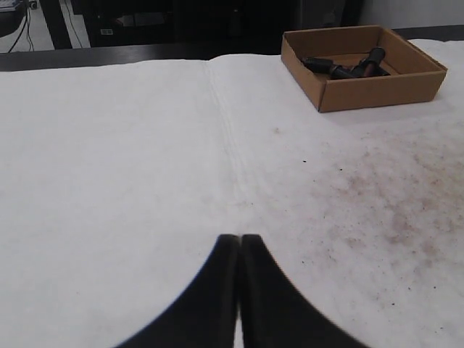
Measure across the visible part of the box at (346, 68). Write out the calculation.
Physical size ≈ 17.8 cm
Opposite edges: (291, 73), (436, 61)
Apparent size = √((436 − 291)² + (73 − 61)²) = 145 px
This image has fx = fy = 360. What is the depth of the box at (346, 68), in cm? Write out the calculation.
Depth = focal length × physical size ÷ apparent size = 360 × 17.8 ÷ 145 = 44.2 cm
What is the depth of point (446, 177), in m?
0.338
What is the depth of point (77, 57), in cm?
53.2
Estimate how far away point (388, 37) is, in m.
0.523
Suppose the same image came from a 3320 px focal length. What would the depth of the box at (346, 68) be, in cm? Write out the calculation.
Depth = focal length × physical size ÷ apparent size = 3320 × 17.8 ÷ 145 = 407.6 cm
